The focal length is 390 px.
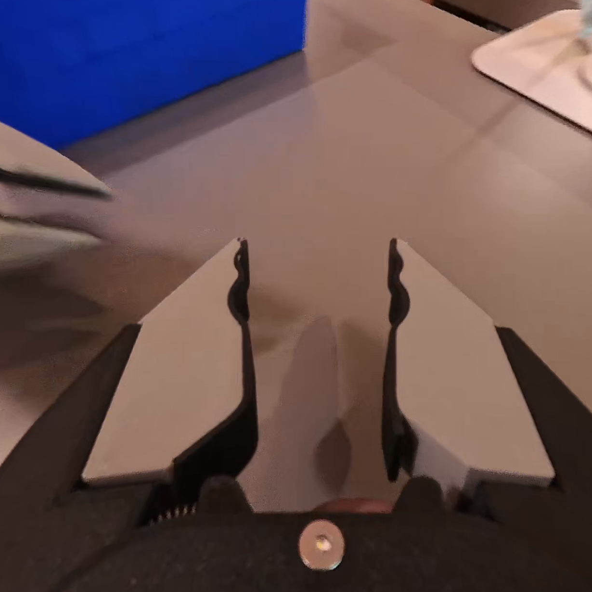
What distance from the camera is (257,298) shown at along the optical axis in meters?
0.21

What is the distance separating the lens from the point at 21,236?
4.99 inches

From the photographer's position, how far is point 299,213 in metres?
0.24

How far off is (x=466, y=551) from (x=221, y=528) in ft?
0.10

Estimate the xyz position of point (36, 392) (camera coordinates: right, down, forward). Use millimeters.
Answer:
(-122, 45, 196)

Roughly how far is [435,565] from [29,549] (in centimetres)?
5.4

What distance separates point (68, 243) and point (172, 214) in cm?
12.4

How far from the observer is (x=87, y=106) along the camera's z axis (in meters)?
0.28

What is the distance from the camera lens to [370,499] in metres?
0.16

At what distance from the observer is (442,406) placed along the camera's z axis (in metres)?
0.07

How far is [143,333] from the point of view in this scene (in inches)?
3.62

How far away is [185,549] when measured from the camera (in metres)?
0.05

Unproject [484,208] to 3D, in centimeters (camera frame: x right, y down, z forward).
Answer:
(12.1, -5.7, 23.7)

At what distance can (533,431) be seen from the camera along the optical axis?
0.07 meters

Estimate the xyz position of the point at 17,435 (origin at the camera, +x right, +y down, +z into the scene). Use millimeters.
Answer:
(-123, 62, 185)
